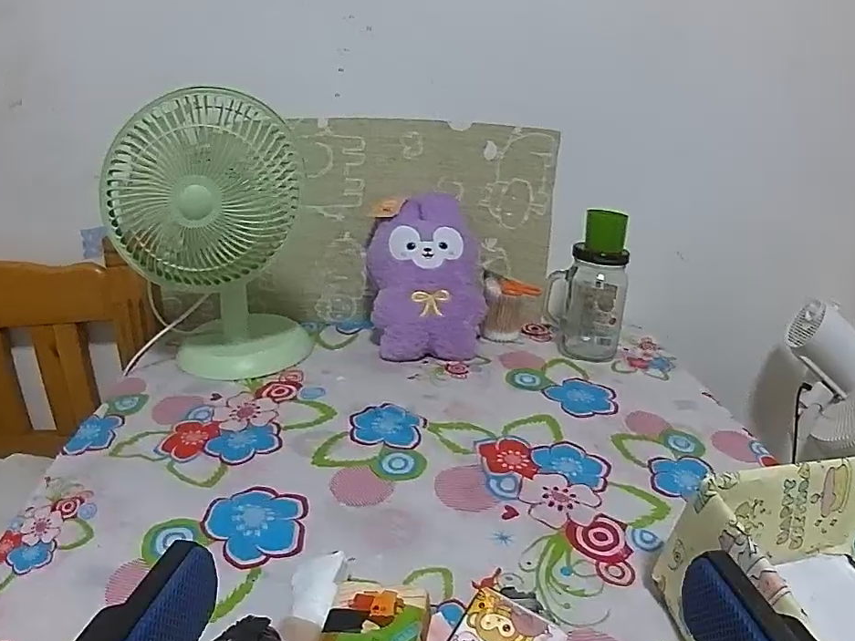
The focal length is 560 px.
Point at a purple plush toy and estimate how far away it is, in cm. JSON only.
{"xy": [428, 278], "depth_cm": 64.8}
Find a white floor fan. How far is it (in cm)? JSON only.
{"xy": [852, 378], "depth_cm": 70.9}
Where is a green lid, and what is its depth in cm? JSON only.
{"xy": [605, 232], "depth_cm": 63.3}
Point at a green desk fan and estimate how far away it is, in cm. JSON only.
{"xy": [209, 228], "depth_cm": 48.6}
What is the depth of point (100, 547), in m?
0.345
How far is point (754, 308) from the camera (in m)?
0.843
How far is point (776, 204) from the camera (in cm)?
76.5
